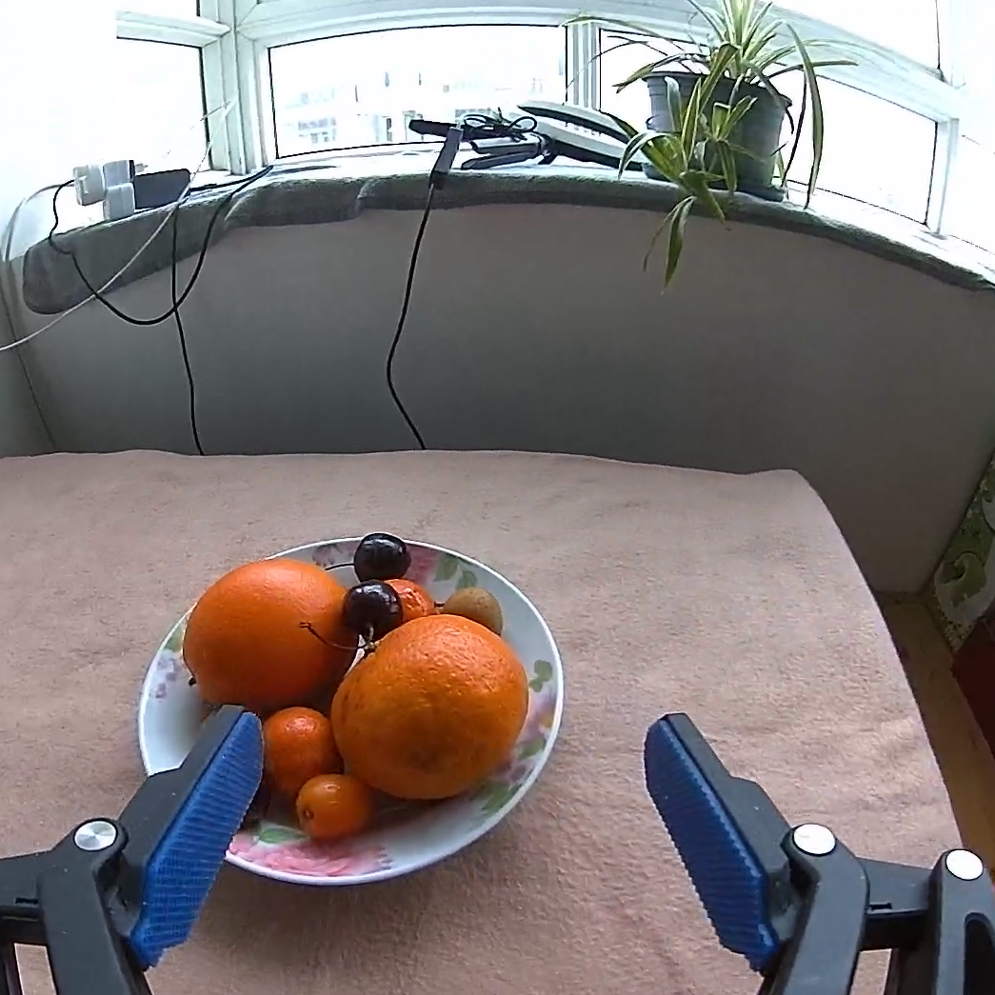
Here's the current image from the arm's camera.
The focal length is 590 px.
Let's figure out how wide the orange at [430, 711] is.
68 mm
How far does the potted plant lie from the point of view of this shot?
281 mm
